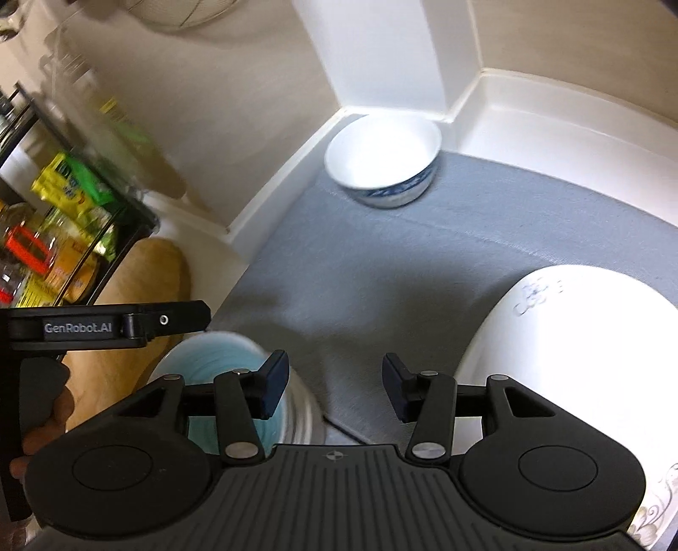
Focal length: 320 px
[request] Tell me how far into the scene the pillar at (381, 55) sits, measured from the camera. [centimetres]
[reply] About 26.4 centimeters from the camera.
[request] In terms of distance to the camera, which is greater: the point at (180, 91) or the point at (222, 163)?
[reply] The more distant is the point at (222, 163).
[request] I'd like to know the distance between the point at (472, 209) and the pillar at (381, 55). [centimetres]
[reply] Looks like 18.7 centimeters.
